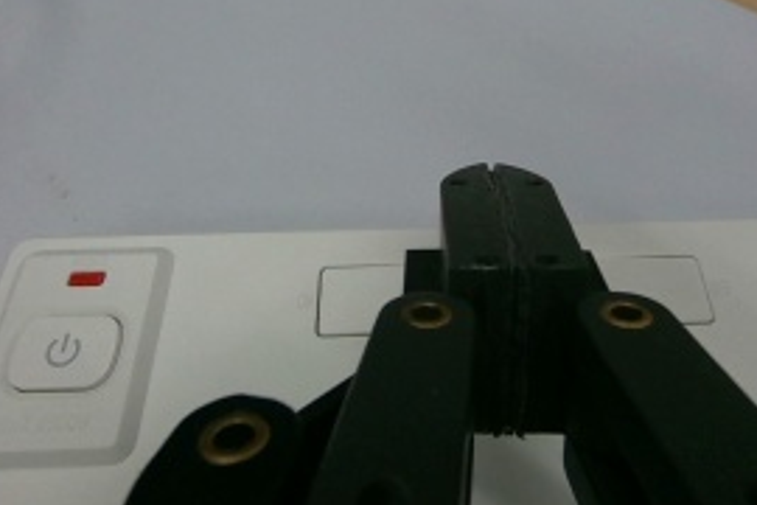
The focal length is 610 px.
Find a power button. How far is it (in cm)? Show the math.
Location: (65, 346)
Endpoints: (12, 354), (116, 354)
Apparent span = 116 - 12 = 104 px
Actual span ≈ 1.8 cm
Depth = focal length · actual span / apparent span = 610 · 1.8 / 104 = 10.6 cm
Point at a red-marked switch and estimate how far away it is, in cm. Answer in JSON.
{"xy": [82, 279], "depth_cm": 11.4}
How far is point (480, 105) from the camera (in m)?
0.17
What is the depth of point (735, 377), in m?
0.11
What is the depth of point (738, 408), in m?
0.06
